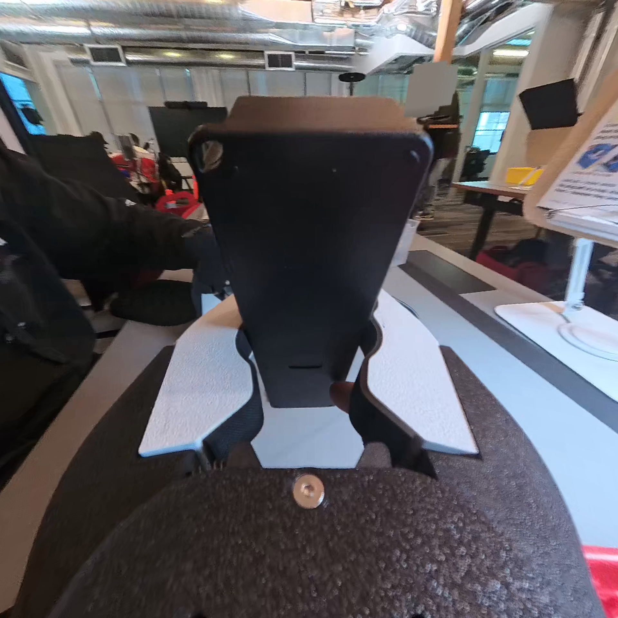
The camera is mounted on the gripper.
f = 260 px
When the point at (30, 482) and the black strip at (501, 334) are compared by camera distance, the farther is the black strip at (501, 334).
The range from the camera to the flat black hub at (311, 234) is 0.064 m.
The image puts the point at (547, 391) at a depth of 0.300 m.
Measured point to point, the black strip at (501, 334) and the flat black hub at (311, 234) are 0.442 m apart.
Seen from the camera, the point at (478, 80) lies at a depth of 4.535 m.
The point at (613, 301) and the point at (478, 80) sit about 5.139 m from each other.
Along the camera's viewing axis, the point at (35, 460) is 0.243 m out.
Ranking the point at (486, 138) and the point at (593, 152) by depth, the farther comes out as the point at (486, 138).
